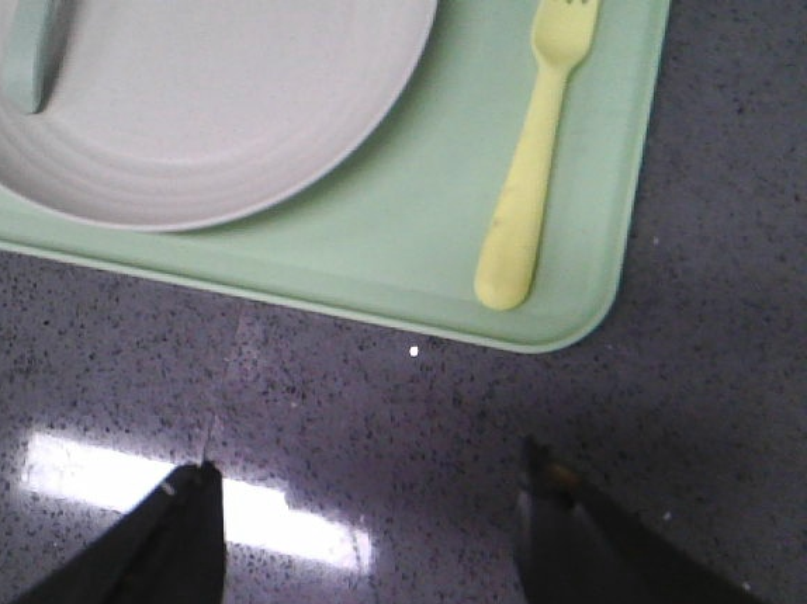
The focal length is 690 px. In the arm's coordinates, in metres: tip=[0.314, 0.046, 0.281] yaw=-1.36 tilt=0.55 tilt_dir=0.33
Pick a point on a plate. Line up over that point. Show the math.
Plate: at (193, 113)
Going straight down, the gripper lands at: (397, 477)
Gap right in the image ≈ -0.083 m
Gap up in the image ≈ 0.157 m
Image right, in the arm's axes = (cos(yaw), sin(yaw)) = (cos(-1.36), sin(-1.36)) = (0.209, -0.978)
Image up, in the arm's axes = (-sin(yaw), cos(yaw)) = (0.978, 0.209)
Move = gap right × image right + gap up × image up = -0.083 × (0.209, -0.978) + 0.157 × (0.978, 0.209) = (0.136, 0.114) m
New position = tip + move = (0.314, 0.046) + (0.136, 0.114) = (0.450, 0.160) m
Distance to move = √(0.136² + 0.114²) = 0.177 m
Lined up before moving (within 0.02 m)? 0.177 ≥ 0.02, so no
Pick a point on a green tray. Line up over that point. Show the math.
Green tray: at (377, 245)
Going straight down, the gripper lands at: (397, 477)
Gap right in the image ≈ -0.005 m
Gap up in the image ≈ 0.095 m
Image right, in the arm's axes = (cos(yaw), sin(yaw)) = (cos(-1.36), sin(-1.36)) = (0.209, -0.978)
Image up, in the arm's axes = (-sin(yaw), cos(yaw)) = (0.978, 0.209)
Move = gap right × image right + gap up × image up = -0.005 × (0.209, -0.978) + 0.095 × (0.978, 0.209) = (0.092, 0.025) m
New position = tip + move = (0.314, 0.046) + (0.092, 0.025) = (0.406, 0.071) m
Distance to move = √(0.092² + 0.025²) = 0.095 m
Lined up before moving (within 0.02 m)? 0.095 ≥ 0.02, so no
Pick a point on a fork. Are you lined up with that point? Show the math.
Fork: at (564, 21)
Going straight down, the gripper lands at: (397, 477)
Gap right in the image ≈ 0.076 m
Gap up in the image ≈ 0.187 m
Image right, in the arm's axes = (cos(yaw), sin(yaw)) = (cos(-1.36), sin(-1.36)) = (0.209, -0.978)
Image up, in the arm's axes = (-sin(yaw), cos(yaw)) = (0.978, 0.209)
Move = gap right × image right + gap up × image up = 0.076 × (0.209, -0.978) + 0.187 × (0.978, 0.209) = (0.199, -0.035) m
New position = tip + move = (0.314, 0.046) + (0.199, -0.035) = (0.513, 0.011) m
Distance to move = √(0.199² + (-0.035)²) = 0.202 m
Lined up (within 0.02 m)? 0.202 ≥ 0.02, so no
